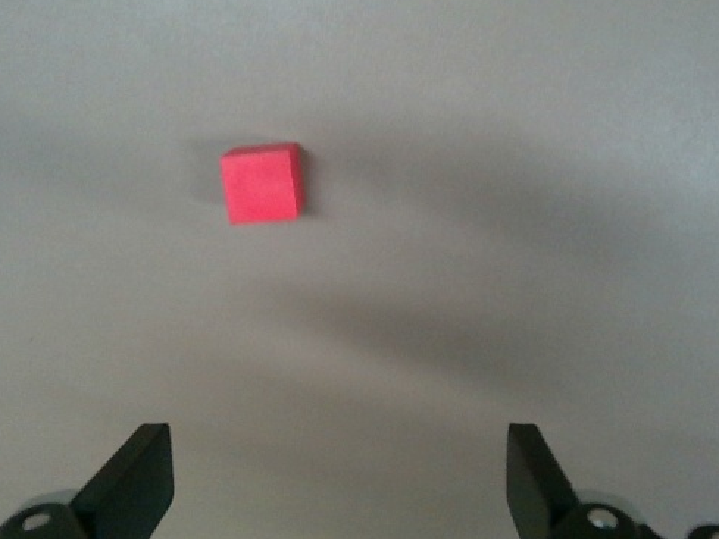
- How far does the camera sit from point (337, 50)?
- 29.3 centimeters
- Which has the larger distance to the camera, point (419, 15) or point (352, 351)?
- point (352, 351)
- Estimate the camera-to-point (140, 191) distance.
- 32.2 centimeters
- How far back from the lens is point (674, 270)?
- 32.2 centimeters
